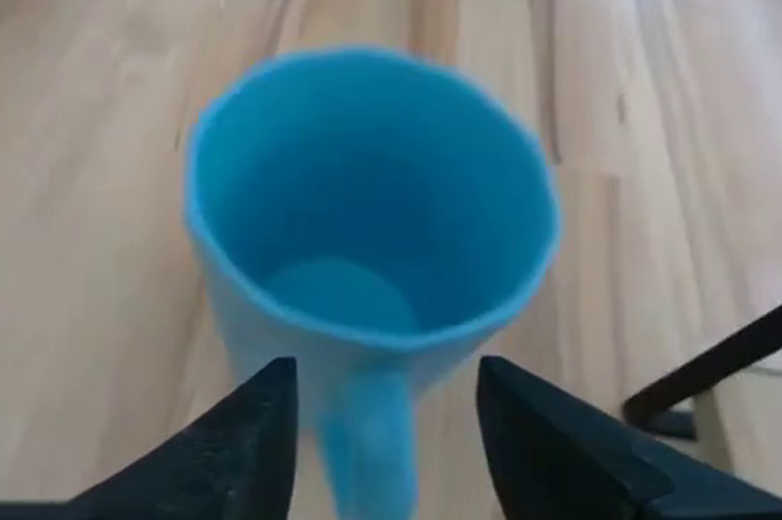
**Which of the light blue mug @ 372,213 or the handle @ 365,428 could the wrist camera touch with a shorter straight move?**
the handle

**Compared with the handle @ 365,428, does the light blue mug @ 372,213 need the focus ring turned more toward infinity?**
yes

